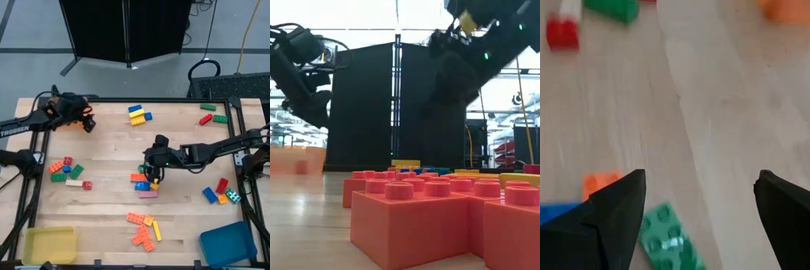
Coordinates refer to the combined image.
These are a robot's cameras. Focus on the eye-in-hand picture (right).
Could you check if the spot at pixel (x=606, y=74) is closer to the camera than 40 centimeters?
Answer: Yes
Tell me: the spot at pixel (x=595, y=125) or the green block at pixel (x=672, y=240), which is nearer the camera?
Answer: The green block at pixel (x=672, y=240)
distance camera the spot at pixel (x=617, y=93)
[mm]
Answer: Approximately 262 millimeters
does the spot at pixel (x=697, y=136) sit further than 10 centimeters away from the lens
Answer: Yes
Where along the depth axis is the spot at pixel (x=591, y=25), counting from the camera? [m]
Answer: Approximately 0.313 meters
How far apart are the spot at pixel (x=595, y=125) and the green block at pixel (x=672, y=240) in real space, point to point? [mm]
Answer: Approximately 131 millimeters
